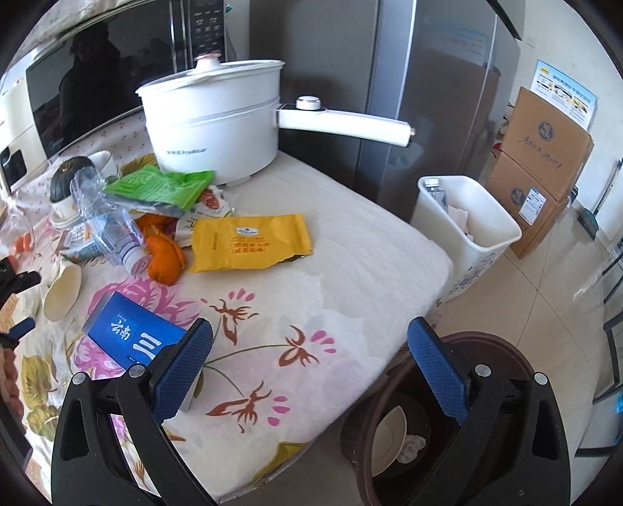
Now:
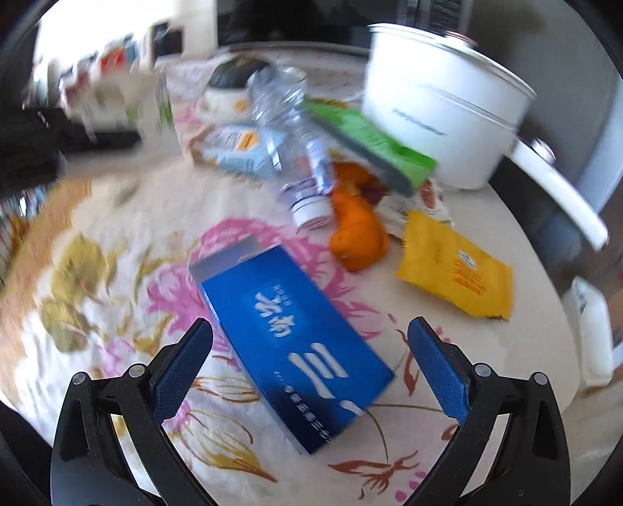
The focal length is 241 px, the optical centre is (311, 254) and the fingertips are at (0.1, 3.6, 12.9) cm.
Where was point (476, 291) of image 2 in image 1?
[259, 249]
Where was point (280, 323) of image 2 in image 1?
[124, 332]
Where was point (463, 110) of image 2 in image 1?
[210, 123]
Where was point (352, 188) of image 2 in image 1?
[155, 229]
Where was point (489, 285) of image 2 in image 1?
[274, 239]
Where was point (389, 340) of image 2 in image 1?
[207, 315]
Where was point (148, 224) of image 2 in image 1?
[57, 323]
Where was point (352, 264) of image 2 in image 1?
[167, 280]
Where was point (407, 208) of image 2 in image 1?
[196, 220]
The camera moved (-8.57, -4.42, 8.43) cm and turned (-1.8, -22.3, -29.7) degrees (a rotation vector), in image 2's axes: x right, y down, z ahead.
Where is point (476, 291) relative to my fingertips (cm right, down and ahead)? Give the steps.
In image 1: (259, 249)
Lens distortion: too large to triangulate
Depth ~ 16.1 cm
Right of the camera ~ 13.5 cm
Down from the camera ~ 3.0 cm
From the fingertips = (right, down, depth) - fingertips = (13.5, 3.0, 16.1) - (0.1, 3.6, 12.9) = (13.4, -0.6, 3.2) cm
Would closing now pinch that exact spot? no
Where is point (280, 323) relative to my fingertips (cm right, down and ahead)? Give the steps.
In image 1: (124, 332)
Lens distortion: too large to triangulate
Depth ~ 11.7 cm
Right of the camera ~ -1.6 cm
Down from the camera ~ 3.5 cm
From the fingertips = (right, down, depth) - fingertips = (-1.6, 3.5, 11.7) - (0.1, 3.6, 12.9) = (-1.7, -0.1, -1.2) cm
Would closing now pinch that exact spot? yes
